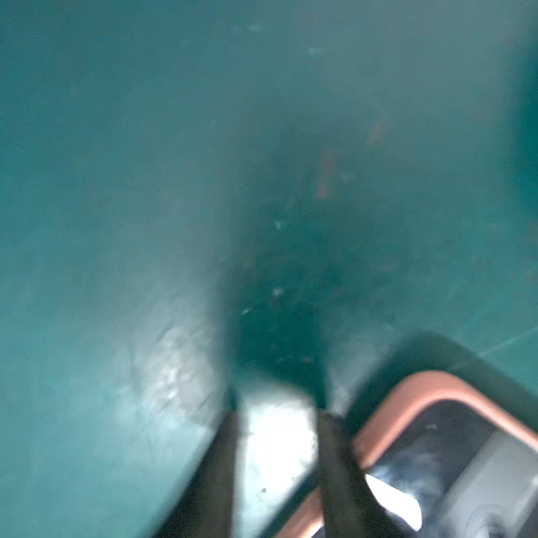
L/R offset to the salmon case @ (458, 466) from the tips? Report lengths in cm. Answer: 5.4 centimeters to the right
